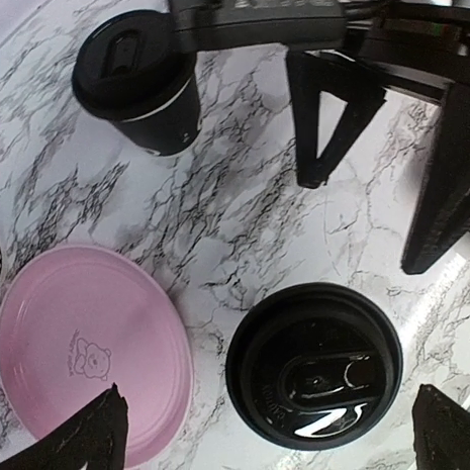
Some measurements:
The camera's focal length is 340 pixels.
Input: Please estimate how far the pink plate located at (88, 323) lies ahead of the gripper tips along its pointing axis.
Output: 0.145 meters.
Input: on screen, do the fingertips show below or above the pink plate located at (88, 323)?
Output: Below.
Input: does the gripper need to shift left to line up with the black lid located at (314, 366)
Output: No.
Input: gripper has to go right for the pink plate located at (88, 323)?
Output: No.
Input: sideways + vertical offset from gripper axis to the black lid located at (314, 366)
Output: 0.020 meters right, 0.025 meters down.
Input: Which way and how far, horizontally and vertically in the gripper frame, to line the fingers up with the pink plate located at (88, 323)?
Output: 0.157 meters left, 0.094 meters down.
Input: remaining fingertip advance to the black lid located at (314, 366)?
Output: 0.043 meters.
